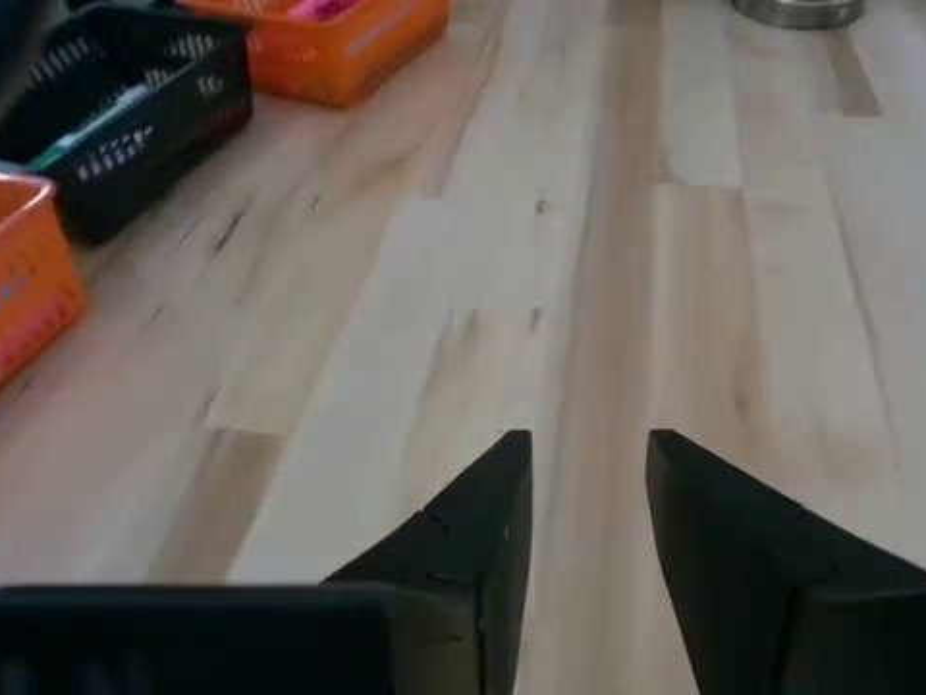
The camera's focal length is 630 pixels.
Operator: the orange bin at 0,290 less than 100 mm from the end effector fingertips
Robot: no
